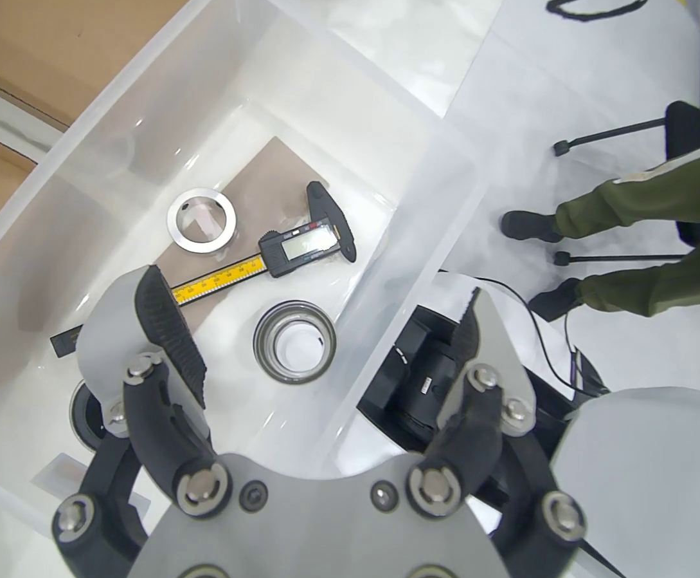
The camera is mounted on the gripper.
Where along the depth axis is the spot at pixel (400,473), counting from the camera? Roughly is fine. Answer: 0.06 m
Of the spot at pixel (508,241) and the spot at pixel (33,104), which has the smaller depth? Answer: The spot at pixel (33,104)
In this image, is the short metal sleeve seen at (292,342) over 0.2 m away from the camera? (Y/N) Answer: N
Measured from the camera, is the spot at pixel (598,92) farther than the digital caliper seen at (274,255)? (Y/N) Answer: Y
Q: distance between the digital caliper seen at (274,255) and the bin seen at (352,58)? Roughly is fine. Answer: 0.14 m
